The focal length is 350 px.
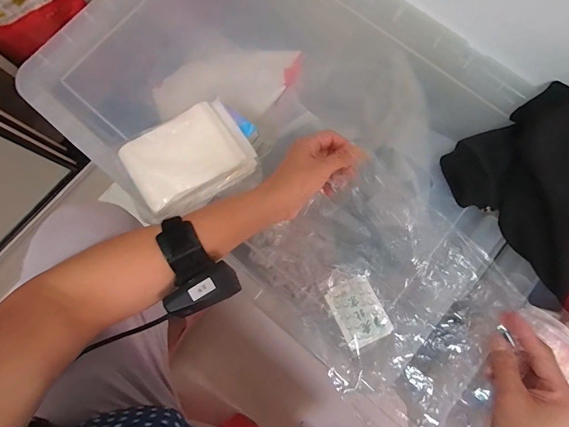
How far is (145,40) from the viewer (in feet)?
1.92

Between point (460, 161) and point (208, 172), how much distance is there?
31.7 cm

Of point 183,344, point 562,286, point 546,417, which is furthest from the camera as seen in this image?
point 183,344

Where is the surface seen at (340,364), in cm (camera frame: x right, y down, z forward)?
(6.4, 17.4, 39.7)

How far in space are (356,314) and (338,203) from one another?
0.468ft

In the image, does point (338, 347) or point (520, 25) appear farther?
point (520, 25)

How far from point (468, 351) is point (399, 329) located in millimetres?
78

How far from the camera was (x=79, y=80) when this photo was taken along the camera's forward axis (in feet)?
1.83

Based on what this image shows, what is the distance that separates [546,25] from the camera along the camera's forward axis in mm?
548

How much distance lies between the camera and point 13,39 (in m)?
0.63

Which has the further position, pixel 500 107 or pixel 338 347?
pixel 500 107

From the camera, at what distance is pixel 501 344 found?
1.121ft

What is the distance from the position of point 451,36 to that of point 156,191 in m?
0.47

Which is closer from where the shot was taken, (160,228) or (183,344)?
(160,228)

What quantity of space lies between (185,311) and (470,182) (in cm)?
36.4

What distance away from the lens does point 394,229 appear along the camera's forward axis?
431 mm

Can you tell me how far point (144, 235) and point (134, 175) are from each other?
11.1cm

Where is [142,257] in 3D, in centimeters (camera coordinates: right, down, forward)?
(-13.2, 4.1, 33.3)

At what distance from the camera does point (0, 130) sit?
655 millimetres

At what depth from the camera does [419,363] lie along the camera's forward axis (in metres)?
0.41

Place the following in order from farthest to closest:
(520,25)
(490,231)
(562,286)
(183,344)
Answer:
(183,344) > (520,25) > (490,231) > (562,286)

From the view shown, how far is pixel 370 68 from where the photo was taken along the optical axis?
1.800 feet

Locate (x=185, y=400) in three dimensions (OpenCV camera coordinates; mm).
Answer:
(-217, 413, 780)
